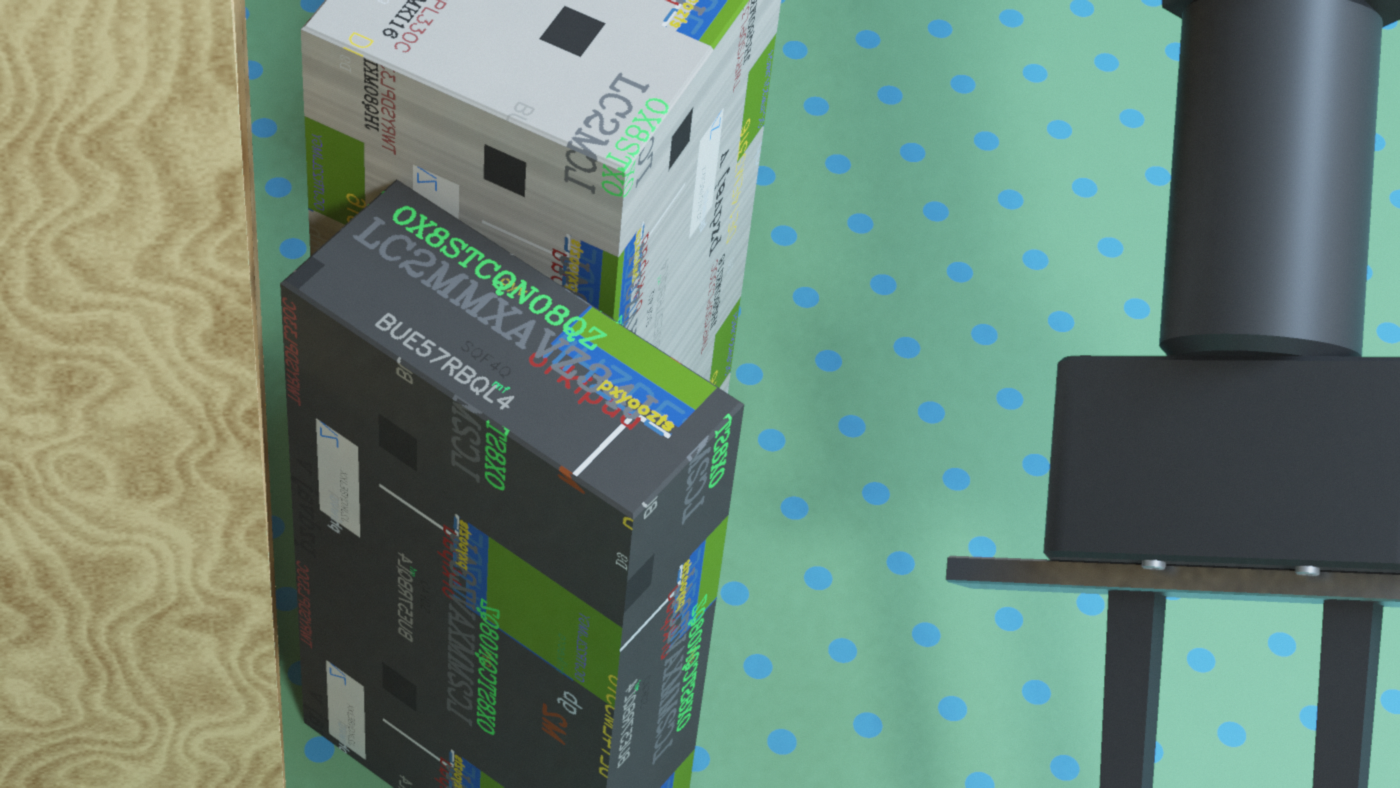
**Question:** The box located at <495, 515> — depth? Round it. Spell it out.
**Answer:** sixty-six centimetres

**Question:** Estimate the camera's range to the point at <1001, 495>. Round it. Spell it out.
**Answer:** eighty-six centimetres

**Question:** From the viewpoint of this shot, is the point at <276, 590> under 37 centimetres away? Write 1 for yes and 0 for no.
**Answer:** 0

**Question:** Find the distance between the point at <514, 635> and the camera. Round it. Spell it out.
**Answer:** sixty-nine centimetres

**Question:** depth of the point at <1012, 573>
Round it. Spell it out.
**Answer:** sixty-nine centimetres

**Question:** How big is the depth gap between the point at <268, 310> and the point at <713, 580>? Round it. Spell it out.
**Answer:** eighteen centimetres

**Question:** What is the distance between the point at <276, 590> and the box located at <495, 515>, measured point to point? Round it. Spell it out.
**Answer:** eighteen centimetres

